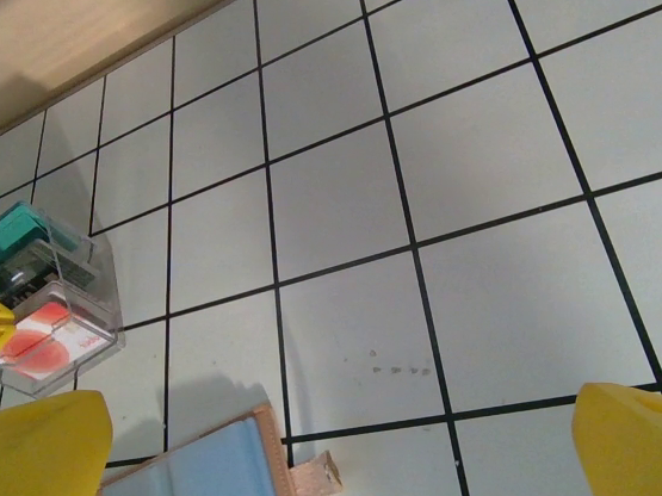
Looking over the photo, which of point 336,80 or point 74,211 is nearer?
point 336,80

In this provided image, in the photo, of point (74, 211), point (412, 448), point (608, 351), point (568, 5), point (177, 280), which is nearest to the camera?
point (608, 351)

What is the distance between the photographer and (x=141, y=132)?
45.2 centimetres

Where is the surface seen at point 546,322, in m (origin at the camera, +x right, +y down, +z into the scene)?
(0.112, 0.039, 0.245)

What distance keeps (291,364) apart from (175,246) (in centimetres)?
15.0

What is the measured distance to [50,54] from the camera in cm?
52.8

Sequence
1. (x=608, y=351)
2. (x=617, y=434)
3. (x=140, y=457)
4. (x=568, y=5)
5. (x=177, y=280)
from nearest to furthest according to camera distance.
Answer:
(x=617, y=434)
(x=608, y=351)
(x=568, y=5)
(x=140, y=457)
(x=177, y=280)

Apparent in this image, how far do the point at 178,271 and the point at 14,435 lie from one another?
1.018 feet

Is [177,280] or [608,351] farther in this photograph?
[177,280]

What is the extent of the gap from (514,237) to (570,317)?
0.052 meters

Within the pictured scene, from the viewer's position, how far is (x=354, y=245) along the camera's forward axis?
0.310m

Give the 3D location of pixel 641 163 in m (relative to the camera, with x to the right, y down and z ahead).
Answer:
(0.164, -0.045, 0.248)

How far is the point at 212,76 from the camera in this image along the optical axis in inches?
16.92

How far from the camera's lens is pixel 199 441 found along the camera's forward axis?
1.002ft

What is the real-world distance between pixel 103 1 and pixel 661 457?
0.574 m

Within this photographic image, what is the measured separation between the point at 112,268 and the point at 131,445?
149 millimetres

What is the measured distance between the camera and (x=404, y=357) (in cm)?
27.2

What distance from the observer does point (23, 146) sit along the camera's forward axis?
1.805 ft

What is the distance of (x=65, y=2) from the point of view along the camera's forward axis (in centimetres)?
47.5

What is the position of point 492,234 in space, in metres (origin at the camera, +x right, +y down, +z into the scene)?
(0.093, -0.008, 0.272)

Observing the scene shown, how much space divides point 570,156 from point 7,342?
0.417m

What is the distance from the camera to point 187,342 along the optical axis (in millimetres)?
347

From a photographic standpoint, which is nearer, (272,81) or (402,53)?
(402,53)
